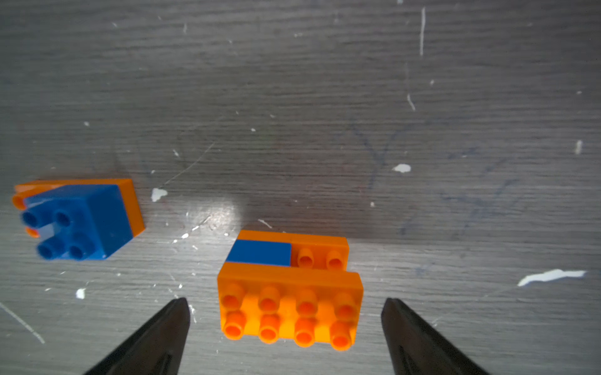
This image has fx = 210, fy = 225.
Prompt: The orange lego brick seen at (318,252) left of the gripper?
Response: no

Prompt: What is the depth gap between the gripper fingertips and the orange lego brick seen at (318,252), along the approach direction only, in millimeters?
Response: about 21mm

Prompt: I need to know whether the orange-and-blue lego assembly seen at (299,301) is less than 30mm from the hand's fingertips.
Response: yes

